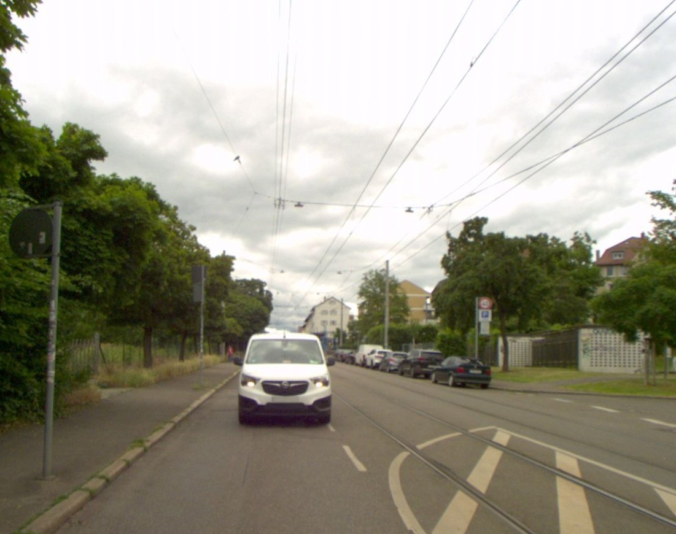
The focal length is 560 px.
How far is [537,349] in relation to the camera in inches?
1641

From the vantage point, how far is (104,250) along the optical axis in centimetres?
976

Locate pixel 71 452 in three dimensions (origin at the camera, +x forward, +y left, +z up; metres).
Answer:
(7.17, 3.77, -2.58)

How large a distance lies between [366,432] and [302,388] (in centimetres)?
145

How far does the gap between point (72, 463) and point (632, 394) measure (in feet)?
65.6

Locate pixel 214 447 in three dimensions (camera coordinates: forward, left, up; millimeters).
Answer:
(8592, 2051, -2923)

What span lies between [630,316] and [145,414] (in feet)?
63.4

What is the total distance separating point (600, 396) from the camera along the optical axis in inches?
821

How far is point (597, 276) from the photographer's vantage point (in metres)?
81.3

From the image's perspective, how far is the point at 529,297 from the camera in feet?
108

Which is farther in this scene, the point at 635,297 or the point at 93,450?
the point at 635,297

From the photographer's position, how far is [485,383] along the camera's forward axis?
24271 millimetres

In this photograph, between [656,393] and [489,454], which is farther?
[656,393]

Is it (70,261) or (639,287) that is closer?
(70,261)

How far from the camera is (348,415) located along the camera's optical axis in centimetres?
1286

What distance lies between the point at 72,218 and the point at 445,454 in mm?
7291

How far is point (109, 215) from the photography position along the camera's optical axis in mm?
9725

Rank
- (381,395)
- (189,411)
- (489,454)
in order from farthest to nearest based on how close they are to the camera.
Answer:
(381,395) → (189,411) → (489,454)

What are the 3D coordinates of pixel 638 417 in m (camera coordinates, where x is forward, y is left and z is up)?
(14.86, -7.55, -3.92)

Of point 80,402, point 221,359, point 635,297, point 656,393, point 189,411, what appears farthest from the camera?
point 221,359

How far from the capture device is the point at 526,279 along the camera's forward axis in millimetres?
33208

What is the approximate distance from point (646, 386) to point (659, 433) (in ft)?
41.1

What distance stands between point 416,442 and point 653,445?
4.25 m
